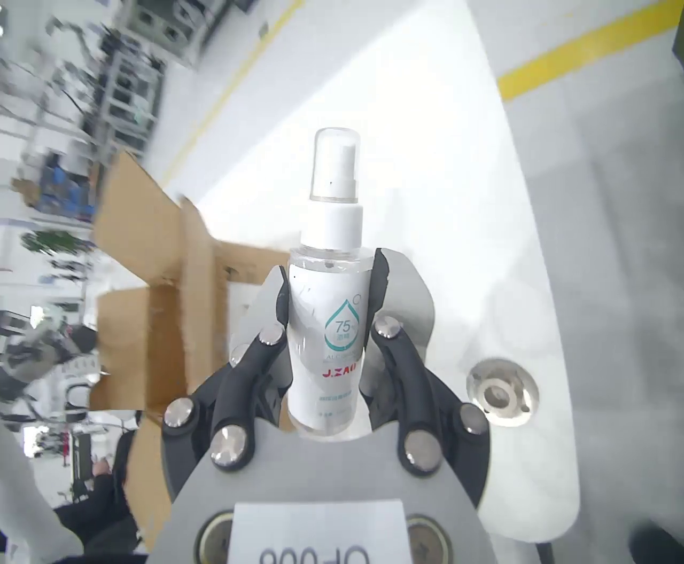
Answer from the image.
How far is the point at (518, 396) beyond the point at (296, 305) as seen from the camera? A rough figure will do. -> 9 cm.
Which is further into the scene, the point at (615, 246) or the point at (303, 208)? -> The point at (615, 246).
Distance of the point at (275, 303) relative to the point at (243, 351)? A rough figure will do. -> 2 cm.
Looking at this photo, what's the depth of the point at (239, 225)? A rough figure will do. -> 57 cm.
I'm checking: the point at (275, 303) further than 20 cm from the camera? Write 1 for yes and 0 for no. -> 0
